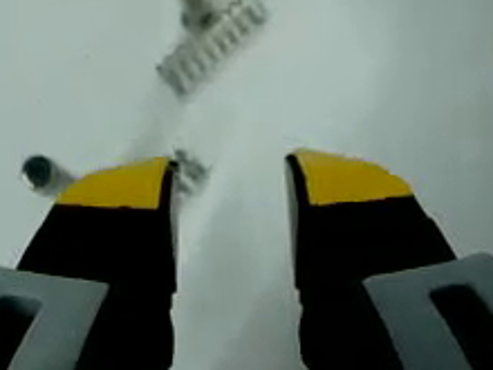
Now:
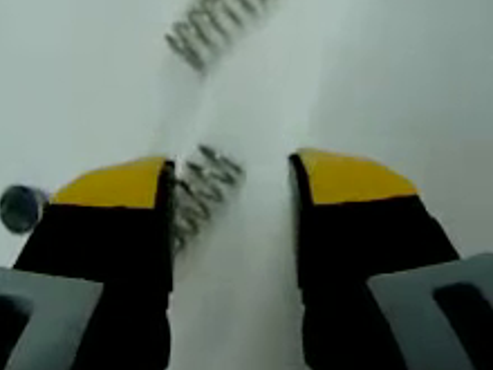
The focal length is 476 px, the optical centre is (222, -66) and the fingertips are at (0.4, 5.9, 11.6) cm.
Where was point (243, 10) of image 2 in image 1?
[219, 50]
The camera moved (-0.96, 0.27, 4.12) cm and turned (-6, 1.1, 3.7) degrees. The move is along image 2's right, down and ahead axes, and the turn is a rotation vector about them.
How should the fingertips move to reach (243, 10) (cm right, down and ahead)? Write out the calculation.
Same point in image 1: (219, 50)
Lens distortion: small
With the camera's turn undone = (219, 50) rotated by (6, -1.1, -3.7) degrees = (216, -1)
Parallax in x = 216 − 243 = -27 px
Pixels from centre = 216 − 222 = -6 px
Depth = (focal length × move right − pixels from centre × move ahead) ÷ parallax = (476 × (-0.96) − (-6) × 4.12) ÷ (-27) = (-456.96 − (-24.72)) ÷ (-27) = -432.24 ÷ (-27) = 16.0 cm
Right of the camera = (x − centre x) × depth ÷ focal length = (243 − 222) × 16.0 ÷ 476 = 0.7 cm
Down from the camera = (y − centre y) × depth ÷ focal length = (10 − (-66)) × 16.0 ÷ 476 = 2.6 cm
From the fingertips = (right, down, depth) − fingertips = (0.7, 2.6, 16.0) − (0.4, 5.9, 11.6) = (0.3, -3.3, 4.4) cm
Between the fingers? no
